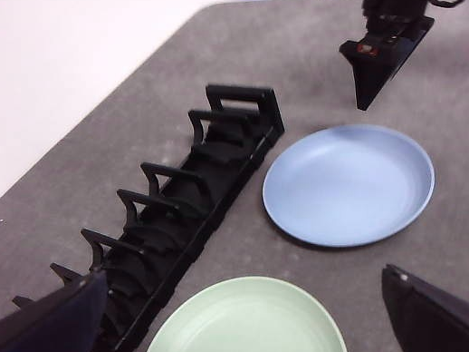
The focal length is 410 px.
Can you tell me which is farther away, the blue plate at pixel (349, 185) or the pale green plate at pixel (251, 347)? the blue plate
How wide is the blue plate at pixel (349, 185), so I know how far to open the claw, in millimeters? roughly 197 mm
